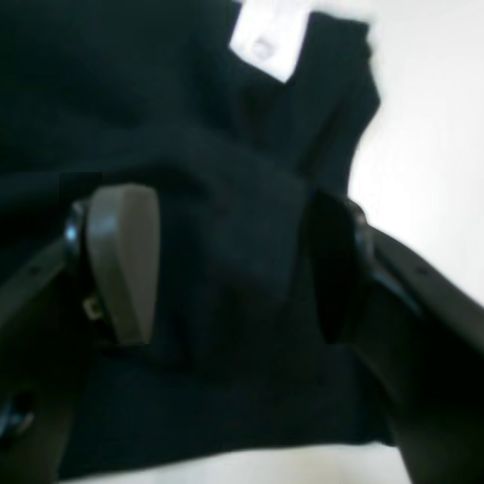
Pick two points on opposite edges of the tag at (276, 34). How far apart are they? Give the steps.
Physical size ≈ 3.8 cm
Edge pixels: (236, 23), (303, 42)
Apparent size = √((303 − 236)² + (42 − 23)²) = 70 px
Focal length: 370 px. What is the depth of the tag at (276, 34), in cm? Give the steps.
Distance from the camera = focal length × physical size ÷ apparent size = 370 × 3.8 ÷ 70 = 20.1 cm
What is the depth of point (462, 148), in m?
0.224
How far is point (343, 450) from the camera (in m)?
0.203
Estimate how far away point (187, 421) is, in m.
0.184
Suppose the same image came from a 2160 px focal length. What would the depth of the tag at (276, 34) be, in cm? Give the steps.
Distance from the camera = focal length × physical size ÷ apparent size = 2160 × 3.8 ÷ 70 = 117.3 cm
